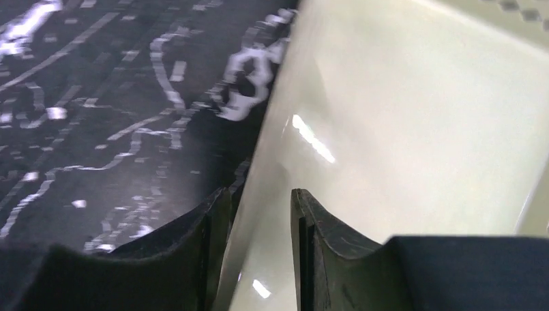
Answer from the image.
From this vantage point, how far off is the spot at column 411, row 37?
About 172 mm.
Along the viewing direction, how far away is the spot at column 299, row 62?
About 166 mm.
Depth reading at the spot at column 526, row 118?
About 190 mm.
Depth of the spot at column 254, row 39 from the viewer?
About 160 mm.
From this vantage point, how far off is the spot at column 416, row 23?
About 171 mm.
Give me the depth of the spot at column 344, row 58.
About 169 mm.
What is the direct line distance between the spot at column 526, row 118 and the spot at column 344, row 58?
About 130 mm.
